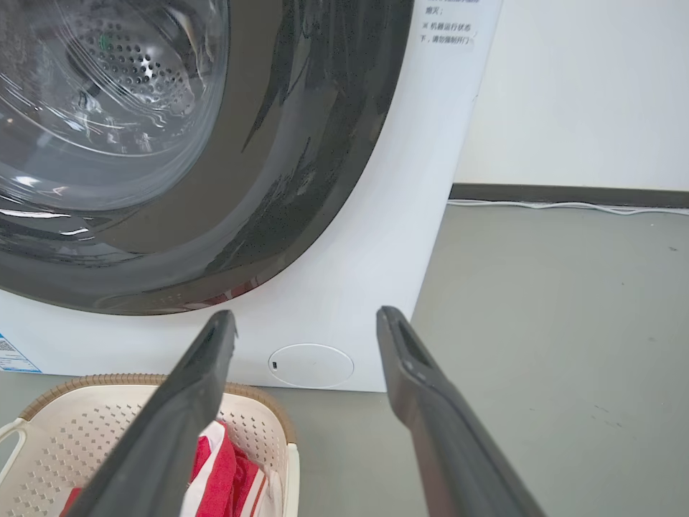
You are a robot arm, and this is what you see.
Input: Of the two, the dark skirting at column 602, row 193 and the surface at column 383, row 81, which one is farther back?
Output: The dark skirting at column 602, row 193.
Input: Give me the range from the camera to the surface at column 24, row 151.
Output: About 28.8 centimetres from the camera.
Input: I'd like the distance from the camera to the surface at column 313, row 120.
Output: 23.8 centimetres, roughly.
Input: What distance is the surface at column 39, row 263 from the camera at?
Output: It's roughly 29.9 centimetres from the lens.
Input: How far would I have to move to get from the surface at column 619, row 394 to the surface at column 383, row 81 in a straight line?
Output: It's about 58.9 centimetres.
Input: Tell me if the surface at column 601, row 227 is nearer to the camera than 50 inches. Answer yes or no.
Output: yes
